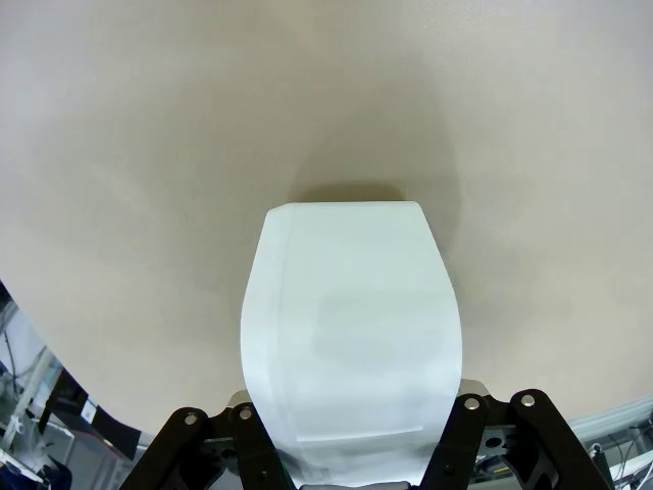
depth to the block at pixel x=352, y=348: 0.081 m
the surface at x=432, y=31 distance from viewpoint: 0.091 m
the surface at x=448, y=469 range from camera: 0.076 m
